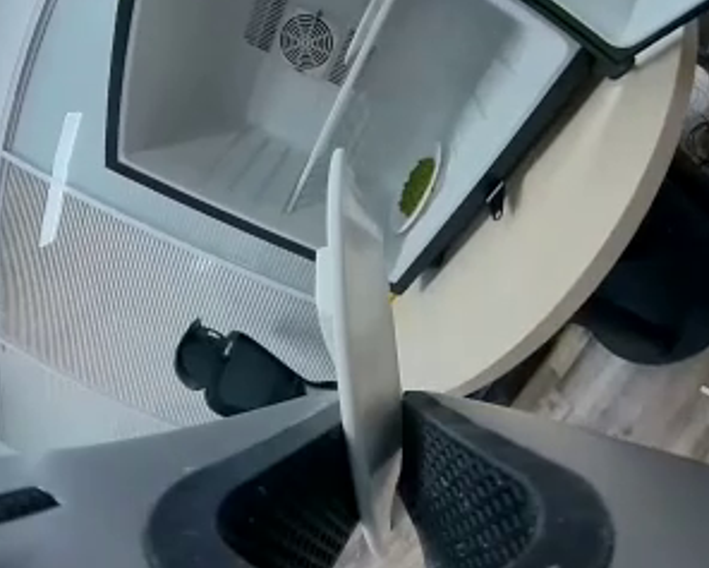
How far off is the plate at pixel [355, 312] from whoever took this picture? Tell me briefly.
Estimated at 96 millimetres.
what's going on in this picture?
a gripper is holding a thin white object on edge near an open cooler box that has a white dish with something green on it inside.
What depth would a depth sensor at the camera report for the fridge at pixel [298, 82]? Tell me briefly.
516 millimetres, roughly.
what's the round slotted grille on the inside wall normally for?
it lets air flow through while keeping things away from the fan.
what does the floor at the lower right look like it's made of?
wood or wood-look planks
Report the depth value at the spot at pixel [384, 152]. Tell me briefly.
I'd estimate 582 millimetres.
